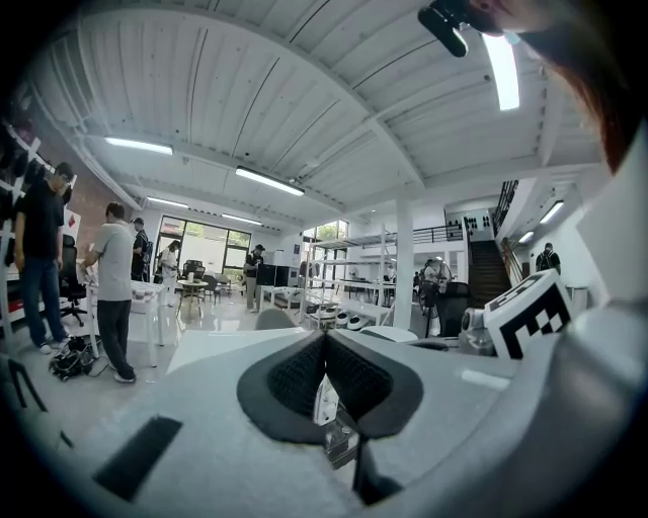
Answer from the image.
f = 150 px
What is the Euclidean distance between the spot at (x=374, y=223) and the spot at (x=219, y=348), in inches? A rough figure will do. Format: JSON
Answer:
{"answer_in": 231}
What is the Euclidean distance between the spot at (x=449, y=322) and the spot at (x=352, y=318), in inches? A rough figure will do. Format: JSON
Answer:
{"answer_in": 64}
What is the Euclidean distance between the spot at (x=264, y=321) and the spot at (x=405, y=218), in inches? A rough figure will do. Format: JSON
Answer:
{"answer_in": 105}
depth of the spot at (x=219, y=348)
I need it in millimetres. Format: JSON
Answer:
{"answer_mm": 312}
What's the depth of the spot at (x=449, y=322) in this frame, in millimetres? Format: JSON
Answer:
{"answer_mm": 1298}
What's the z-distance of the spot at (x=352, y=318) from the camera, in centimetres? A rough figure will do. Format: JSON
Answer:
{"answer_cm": 263}
